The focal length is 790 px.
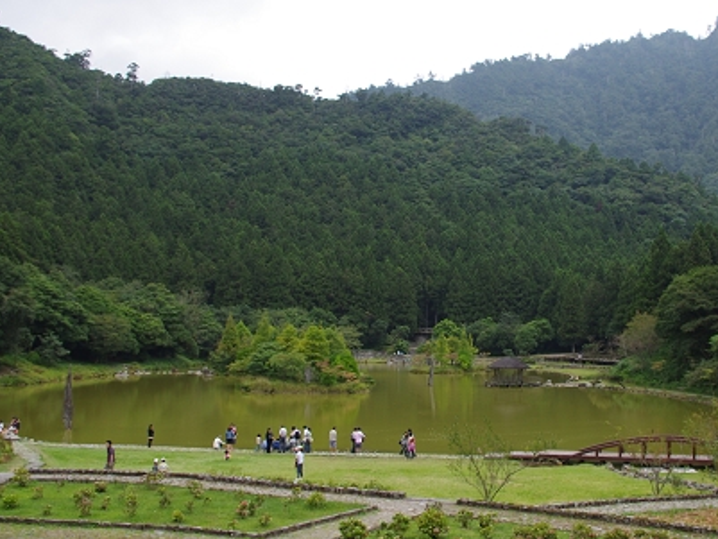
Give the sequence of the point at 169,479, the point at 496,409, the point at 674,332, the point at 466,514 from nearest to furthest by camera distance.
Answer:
the point at 466,514 → the point at 169,479 → the point at 496,409 → the point at 674,332

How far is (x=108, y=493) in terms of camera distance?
59.0ft

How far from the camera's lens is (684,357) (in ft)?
165

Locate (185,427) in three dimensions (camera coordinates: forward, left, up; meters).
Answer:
(35.14, 7.40, -6.75)

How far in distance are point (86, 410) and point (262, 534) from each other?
2951cm

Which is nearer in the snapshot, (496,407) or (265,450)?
(265,450)

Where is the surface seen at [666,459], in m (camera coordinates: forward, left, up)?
(23.49, -9.32, -5.76)

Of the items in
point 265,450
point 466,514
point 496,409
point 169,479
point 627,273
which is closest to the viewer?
point 466,514

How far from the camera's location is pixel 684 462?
79.4 ft

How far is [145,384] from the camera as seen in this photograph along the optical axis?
186ft

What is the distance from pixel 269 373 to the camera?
2141 inches

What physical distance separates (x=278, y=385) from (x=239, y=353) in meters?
8.94

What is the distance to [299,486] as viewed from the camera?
59.3ft

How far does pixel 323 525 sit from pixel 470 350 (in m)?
56.0

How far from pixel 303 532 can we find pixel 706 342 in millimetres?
42091

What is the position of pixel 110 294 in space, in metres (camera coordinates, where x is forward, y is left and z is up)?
(73.39, 22.12, -2.20)

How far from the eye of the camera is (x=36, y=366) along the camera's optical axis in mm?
58871

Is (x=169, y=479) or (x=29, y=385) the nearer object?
(x=169, y=479)

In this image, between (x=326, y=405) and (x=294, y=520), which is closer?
(x=294, y=520)

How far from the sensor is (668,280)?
61351 millimetres

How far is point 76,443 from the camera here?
30.0 m

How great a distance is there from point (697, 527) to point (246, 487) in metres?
10.1

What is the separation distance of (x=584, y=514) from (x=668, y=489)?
5.33 meters
